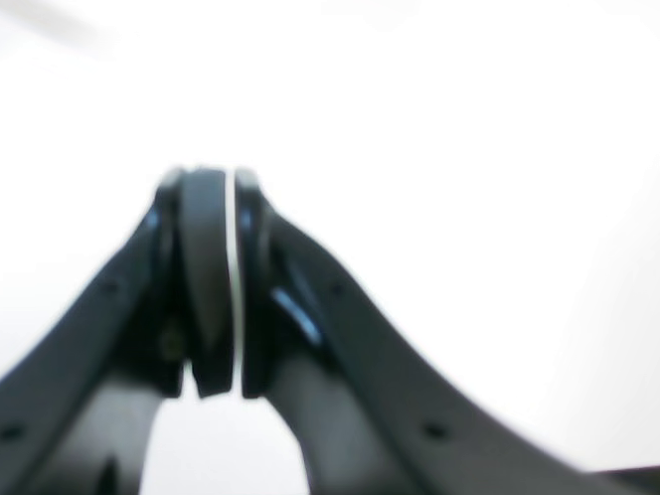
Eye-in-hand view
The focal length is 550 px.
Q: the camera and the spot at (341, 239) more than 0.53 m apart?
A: No.
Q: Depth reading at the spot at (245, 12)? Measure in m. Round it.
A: 0.30
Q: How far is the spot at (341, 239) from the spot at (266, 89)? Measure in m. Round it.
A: 0.09
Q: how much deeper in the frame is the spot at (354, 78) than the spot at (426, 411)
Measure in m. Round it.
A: 0.25
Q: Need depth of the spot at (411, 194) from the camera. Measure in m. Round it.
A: 0.30
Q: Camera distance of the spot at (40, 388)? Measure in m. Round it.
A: 0.06
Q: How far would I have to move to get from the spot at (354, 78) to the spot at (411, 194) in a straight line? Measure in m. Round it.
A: 0.07
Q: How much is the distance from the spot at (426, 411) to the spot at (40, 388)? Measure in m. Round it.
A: 0.04
